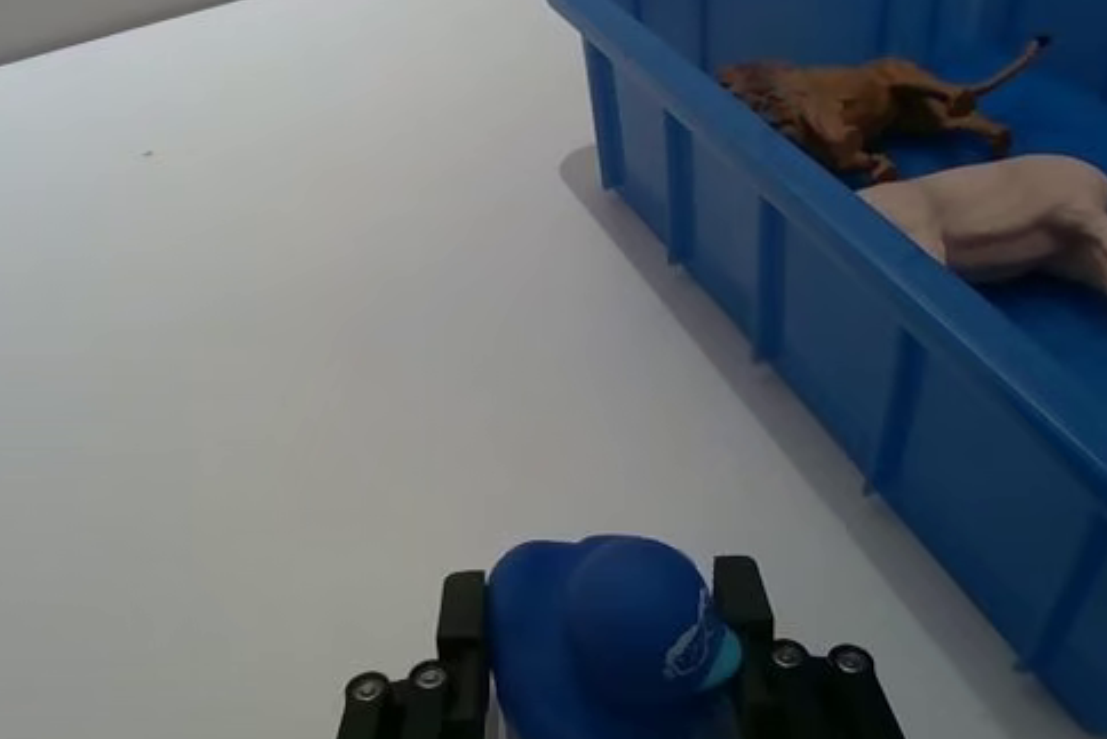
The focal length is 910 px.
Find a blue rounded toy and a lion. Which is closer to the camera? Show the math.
Blue rounded toy: pixel (604, 655), depth ≈ 12.9 cm
Lion: pixel (847, 104), depth ≈ 27.1 cm
Depths: 12.9 < 27.1
Closer: blue rounded toy
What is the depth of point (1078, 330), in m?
0.227
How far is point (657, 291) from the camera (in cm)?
25.8
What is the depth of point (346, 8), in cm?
40.7
